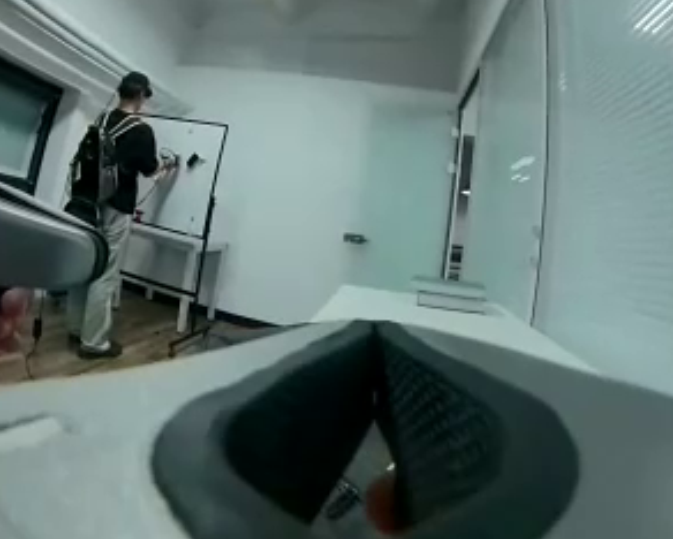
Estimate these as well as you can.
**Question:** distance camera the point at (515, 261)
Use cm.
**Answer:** 118.0 centimetres from the camera.

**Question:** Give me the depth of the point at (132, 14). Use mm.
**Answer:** About 2597 millimetres from the camera.

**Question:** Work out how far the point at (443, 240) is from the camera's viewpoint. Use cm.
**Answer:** Roughly 308.1 centimetres from the viewpoint.

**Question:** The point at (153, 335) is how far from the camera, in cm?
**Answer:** Around 279.4 centimetres.

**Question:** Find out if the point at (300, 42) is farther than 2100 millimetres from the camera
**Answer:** yes

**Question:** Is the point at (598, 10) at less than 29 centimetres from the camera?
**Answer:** no

